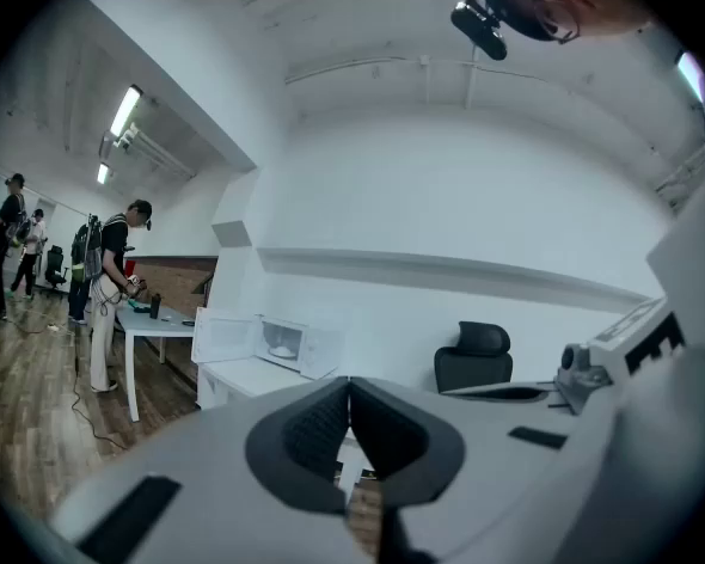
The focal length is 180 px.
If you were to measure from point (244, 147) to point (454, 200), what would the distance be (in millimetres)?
1549

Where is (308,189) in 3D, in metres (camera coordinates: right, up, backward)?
(-0.325, 0.695, -1.252)

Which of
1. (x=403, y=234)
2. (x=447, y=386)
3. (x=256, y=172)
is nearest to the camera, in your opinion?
(x=447, y=386)

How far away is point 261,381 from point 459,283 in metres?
1.161

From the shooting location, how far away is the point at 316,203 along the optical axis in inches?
47.21

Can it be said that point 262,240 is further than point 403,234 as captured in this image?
Yes

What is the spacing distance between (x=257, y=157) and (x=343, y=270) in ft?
3.919

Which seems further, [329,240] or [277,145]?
[277,145]

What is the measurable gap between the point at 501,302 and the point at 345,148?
157.8 cm

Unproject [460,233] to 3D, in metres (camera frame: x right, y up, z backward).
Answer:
(0.603, 0.274, -0.906)

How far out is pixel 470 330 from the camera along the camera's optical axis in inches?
32.26

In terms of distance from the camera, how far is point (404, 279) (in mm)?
1089

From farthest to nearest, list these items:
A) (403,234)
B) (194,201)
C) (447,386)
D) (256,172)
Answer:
(194,201) > (256,172) > (403,234) > (447,386)

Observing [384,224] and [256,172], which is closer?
[384,224]

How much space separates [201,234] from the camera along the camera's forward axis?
1.620 m

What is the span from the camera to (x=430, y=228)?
0.956 metres

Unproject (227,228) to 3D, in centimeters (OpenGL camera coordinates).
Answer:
(-95.9, 41.6, -120.5)

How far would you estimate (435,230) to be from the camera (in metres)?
0.948

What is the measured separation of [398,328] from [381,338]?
119mm

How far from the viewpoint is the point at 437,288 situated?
1.027 m

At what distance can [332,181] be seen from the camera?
1215 mm

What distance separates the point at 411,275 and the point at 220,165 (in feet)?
9.330

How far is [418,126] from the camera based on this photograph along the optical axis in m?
1.173
